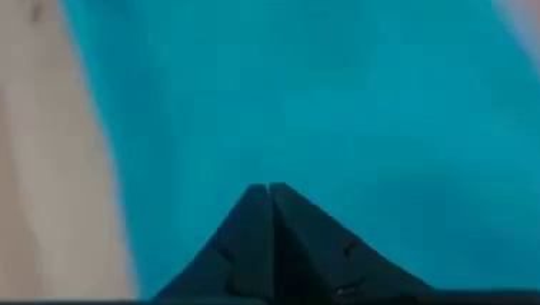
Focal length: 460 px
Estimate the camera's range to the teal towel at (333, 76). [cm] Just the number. 15.9
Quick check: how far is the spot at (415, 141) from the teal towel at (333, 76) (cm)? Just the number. 3.3
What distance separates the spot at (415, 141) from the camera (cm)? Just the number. 15.3
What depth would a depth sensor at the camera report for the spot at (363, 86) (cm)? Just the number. 15.8
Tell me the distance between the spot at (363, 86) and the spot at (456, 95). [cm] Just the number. 2.9
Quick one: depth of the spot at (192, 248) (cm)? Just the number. 14.7
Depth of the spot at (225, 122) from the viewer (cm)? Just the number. 15.6
